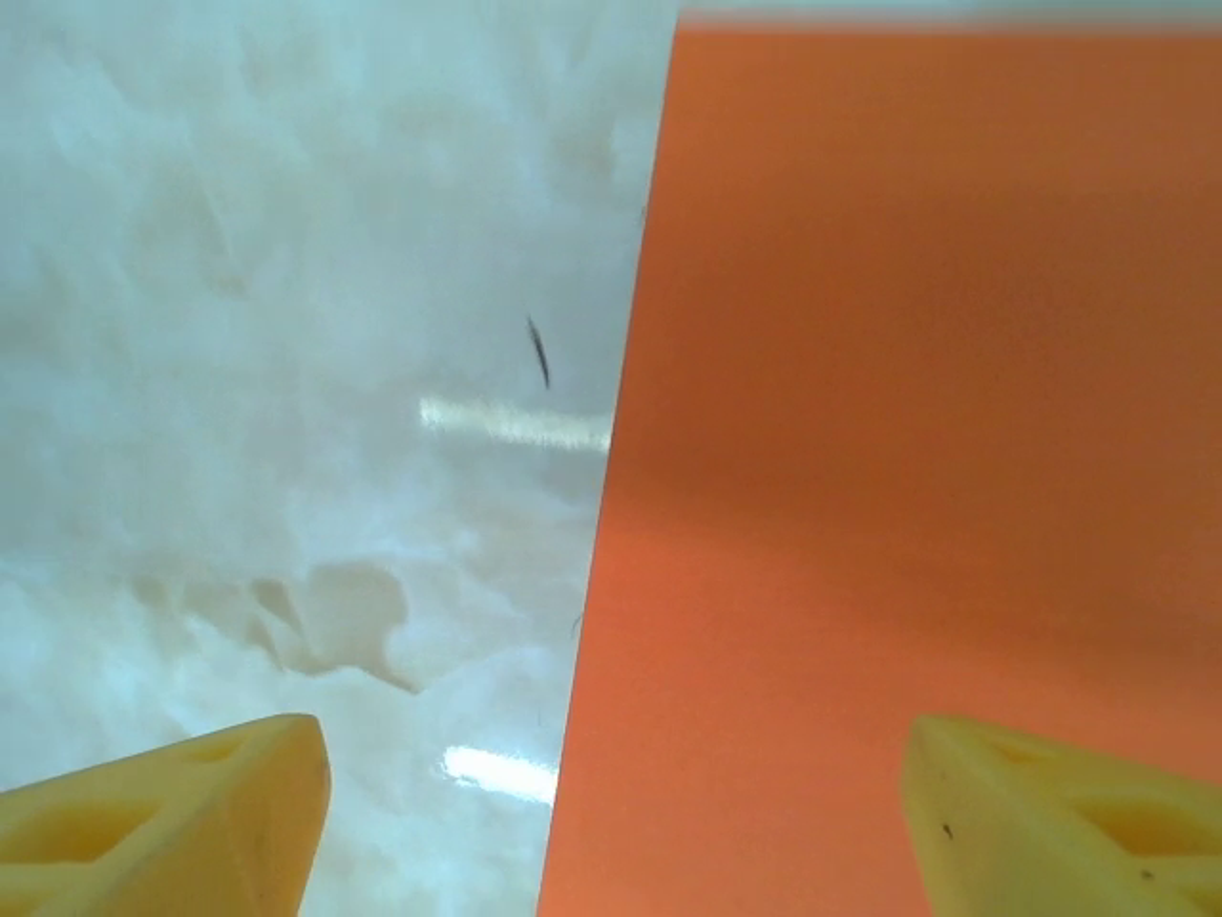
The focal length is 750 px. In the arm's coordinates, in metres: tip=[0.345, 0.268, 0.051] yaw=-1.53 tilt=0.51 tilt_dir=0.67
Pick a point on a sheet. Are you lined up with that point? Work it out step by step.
Sheet: at (917, 440)
Where the gripper would land: (695, 644)
Error right in the picture ≈ 0.038 m
Error up in the picture ≈ 0.037 m
Picture right, in the arm's axes = (cos(yaw), sin(yaw)) = (cos(-1.53), sin(-1.53)) = (0.041, -0.999)
Picture up, in the arm's axes = (-sin(yaw), cos(yaw)) = (0.999, 0.041)
Move = error right × picture right + error up × picture up = 0.038 × (0.041, -0.999) + 0.037 × (0.999, 0.041) = (0.039, -0.036) m
Goal = tip + move = (0.345, 0.268) + (0.039, -0.036) = (0.384, 0.232) m
Distance to move = √(0.039² + (-0.036)²) = 0.053 m
Lined up (within 0.02 m)? 0.053 ≥ 0.02, so no
